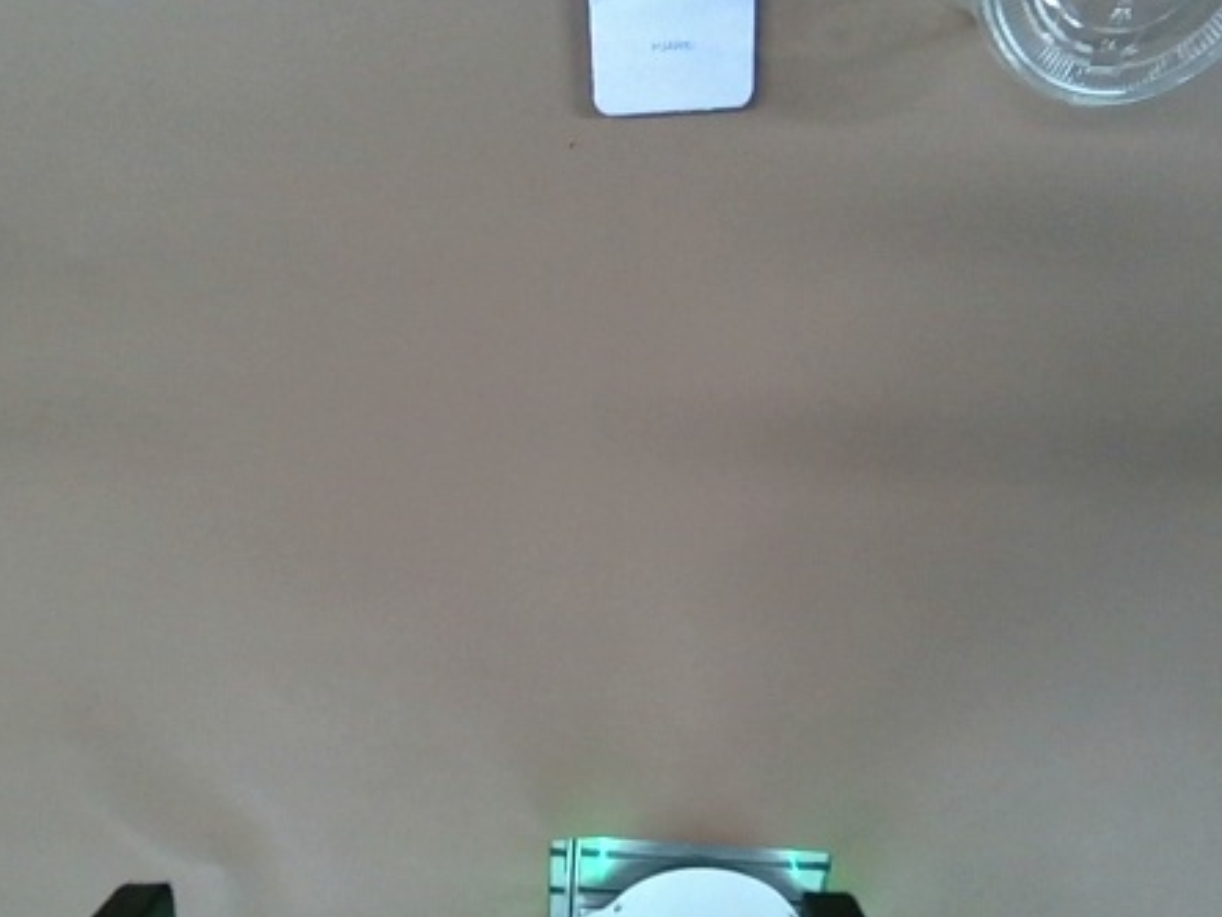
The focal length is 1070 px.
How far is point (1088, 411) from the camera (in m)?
0.572
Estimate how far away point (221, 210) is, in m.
0.541
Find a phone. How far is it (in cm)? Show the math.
Position in the image: (672, 6)
Endpoints: (586, 11), (759, 3)
Apparent size = √((759 - 586)² + (11 - 3)²) = 173 px
Physical size ≈ 7.8 cm
Depth = focal length · physical size / apparent size = 1070 · 7.8 / 173 = 48.2 cm
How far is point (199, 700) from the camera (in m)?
0.705
